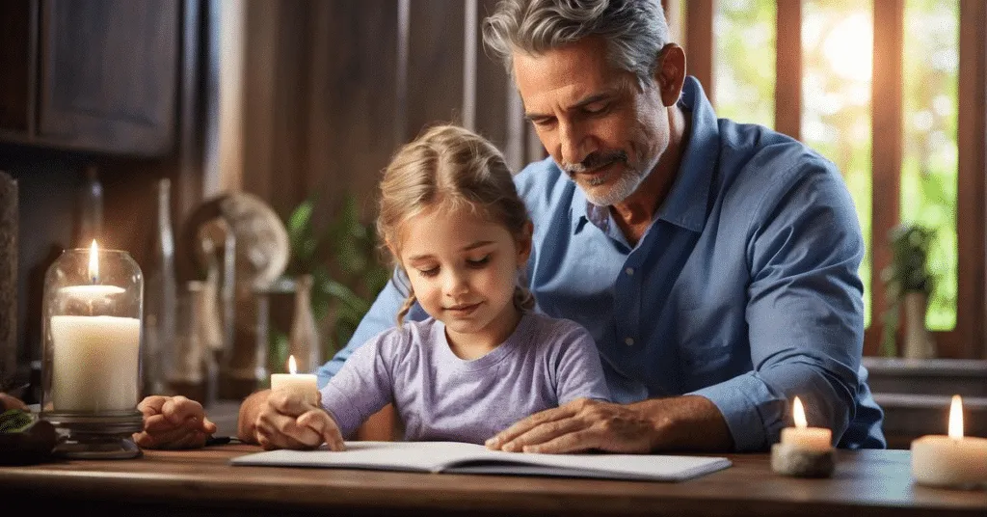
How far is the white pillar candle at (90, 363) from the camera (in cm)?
137.1
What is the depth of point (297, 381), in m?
1.483
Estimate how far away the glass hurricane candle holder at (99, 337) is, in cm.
137.3
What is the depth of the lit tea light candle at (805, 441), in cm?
123.8
